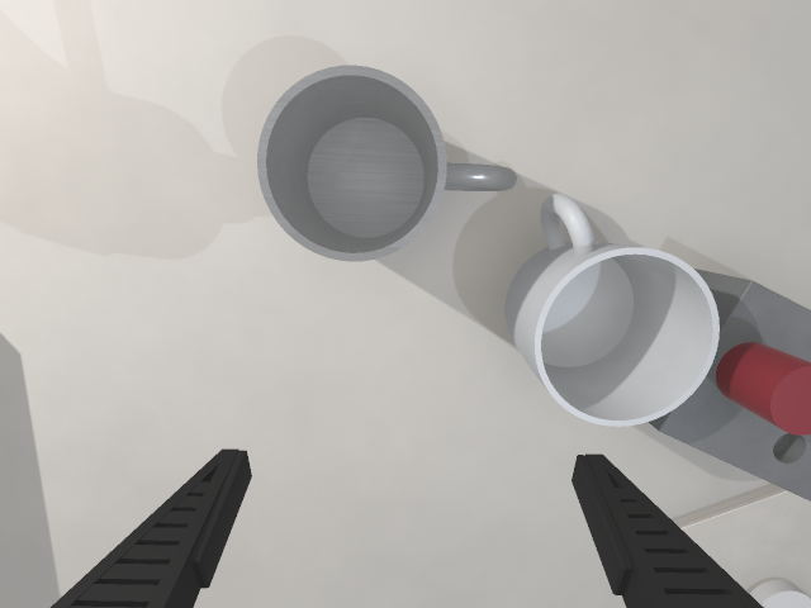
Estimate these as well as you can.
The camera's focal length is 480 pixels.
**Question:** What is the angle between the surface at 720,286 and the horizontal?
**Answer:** 90 degrees

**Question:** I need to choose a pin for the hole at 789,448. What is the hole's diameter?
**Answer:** 1.8 cm

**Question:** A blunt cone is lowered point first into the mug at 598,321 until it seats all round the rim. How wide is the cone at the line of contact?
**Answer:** 8.1 cm

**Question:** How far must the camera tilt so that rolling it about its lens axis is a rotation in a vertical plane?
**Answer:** 79 degrees

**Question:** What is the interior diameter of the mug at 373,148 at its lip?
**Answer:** 7.0 cm

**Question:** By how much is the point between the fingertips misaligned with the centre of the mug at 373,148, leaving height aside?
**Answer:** 8.4 cm

